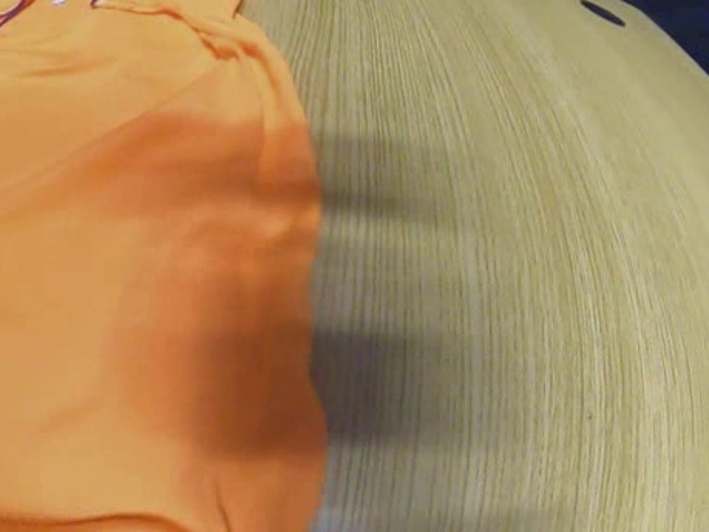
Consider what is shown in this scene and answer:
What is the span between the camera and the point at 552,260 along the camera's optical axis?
0.191 m

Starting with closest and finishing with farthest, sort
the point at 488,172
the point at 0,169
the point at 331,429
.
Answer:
the point at 331,429 → the point at 0,169 → the point at 488,172

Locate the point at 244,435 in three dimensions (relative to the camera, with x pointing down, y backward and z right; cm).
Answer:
(5.4, -13.0, -3.0)

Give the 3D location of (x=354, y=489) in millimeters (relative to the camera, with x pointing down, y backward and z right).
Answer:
(72, -131, 3)

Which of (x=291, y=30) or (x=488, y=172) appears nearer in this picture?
(x=488, y=172)

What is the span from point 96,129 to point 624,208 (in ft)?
0.797

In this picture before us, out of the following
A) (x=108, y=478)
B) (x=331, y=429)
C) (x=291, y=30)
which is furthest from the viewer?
(x=291, y=30)

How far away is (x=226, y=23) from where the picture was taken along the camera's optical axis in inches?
9.16

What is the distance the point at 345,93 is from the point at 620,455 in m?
0.206

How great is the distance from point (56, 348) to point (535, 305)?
0.546 feet

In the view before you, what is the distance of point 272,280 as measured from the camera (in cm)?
15.9

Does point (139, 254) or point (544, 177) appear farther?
point (544, 177)

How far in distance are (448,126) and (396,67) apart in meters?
0.054

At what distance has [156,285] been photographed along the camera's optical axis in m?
0.147

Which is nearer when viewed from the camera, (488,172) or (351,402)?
(351,402)

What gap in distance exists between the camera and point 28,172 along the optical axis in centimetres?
16.1

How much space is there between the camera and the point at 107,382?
12.7 cm

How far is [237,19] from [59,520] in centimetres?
27.9

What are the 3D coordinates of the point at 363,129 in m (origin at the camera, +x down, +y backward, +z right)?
(-0.068, -0.212, 0.007)

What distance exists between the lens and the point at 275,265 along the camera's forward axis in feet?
0.532

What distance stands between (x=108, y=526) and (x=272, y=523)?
47 mm

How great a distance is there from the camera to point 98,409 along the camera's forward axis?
123mm

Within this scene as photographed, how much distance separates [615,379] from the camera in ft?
0.553
